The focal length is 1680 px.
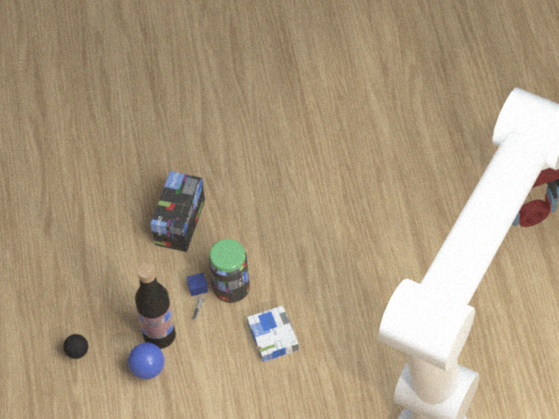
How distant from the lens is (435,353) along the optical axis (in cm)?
243.6

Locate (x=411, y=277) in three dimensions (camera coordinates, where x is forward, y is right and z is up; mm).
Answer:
(3123, 247, -126)

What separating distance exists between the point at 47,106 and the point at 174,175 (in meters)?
0.362

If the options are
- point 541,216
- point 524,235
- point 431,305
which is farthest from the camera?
point 524,235

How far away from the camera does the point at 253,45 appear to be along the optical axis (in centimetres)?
343.6

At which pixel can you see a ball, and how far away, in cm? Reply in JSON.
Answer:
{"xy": [75, 346], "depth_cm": 302.3}

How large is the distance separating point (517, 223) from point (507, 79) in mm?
512

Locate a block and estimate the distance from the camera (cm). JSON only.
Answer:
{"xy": [197, 284], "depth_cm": 310.2}

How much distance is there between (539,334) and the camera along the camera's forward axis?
3.046 meters

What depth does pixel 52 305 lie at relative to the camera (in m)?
3.120

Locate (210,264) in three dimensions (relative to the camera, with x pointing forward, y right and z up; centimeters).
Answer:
(303.2, -12.6, -9.9)

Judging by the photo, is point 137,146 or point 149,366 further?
point 137,146

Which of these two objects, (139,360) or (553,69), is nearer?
(139,360)

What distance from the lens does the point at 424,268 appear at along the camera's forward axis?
313.2 centimetres

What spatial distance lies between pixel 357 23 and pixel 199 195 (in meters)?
0.551

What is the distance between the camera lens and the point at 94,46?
11.325 feet

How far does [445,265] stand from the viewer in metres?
2.501

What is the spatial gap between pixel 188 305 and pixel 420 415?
0.537 meters

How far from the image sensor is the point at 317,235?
3.181 m
